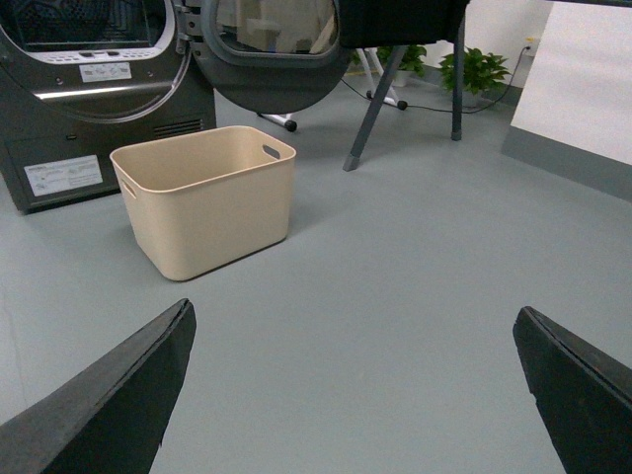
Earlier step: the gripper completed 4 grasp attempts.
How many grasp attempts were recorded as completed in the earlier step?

The earlier step recorded 4 completed grasp attempts.

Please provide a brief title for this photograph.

Beige Basket Beside an Open Machine

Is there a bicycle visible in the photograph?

No, there is no bicycle visible in the photograph.

Does the surface at x=190, y=252 appear deeper in the image than the surface at x=574, y=428? Return a boolean.

True

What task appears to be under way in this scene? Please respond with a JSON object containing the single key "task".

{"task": "handling laundry with a front-loading machine and a basket"}

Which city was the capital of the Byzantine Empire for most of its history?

Constantinople was the capital of the Byzantine Empire for most of its history.

Compute the depth of the surface at x=106, y=418 in camera coordinates. No need to be exact. Tell me briefly.

Roughly 65mm from the viewpoint.

Depth-wise, the surface at x=225, y=280 or the surface at x=138, y=341: which comes first? Answer in a sentence.

That would be the surface at x=138, y=341.

Does the surface at x=285, y=253 lie farther from the camera than the hamper at pixel x=209, y=197? Return a boolean.

True

